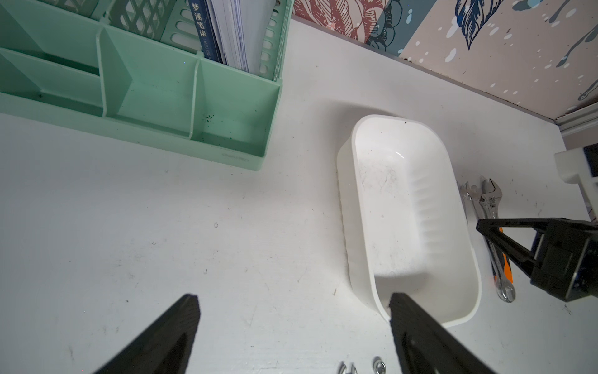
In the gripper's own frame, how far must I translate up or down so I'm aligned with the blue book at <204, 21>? up: 122 mm
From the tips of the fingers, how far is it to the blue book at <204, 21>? 212 mm
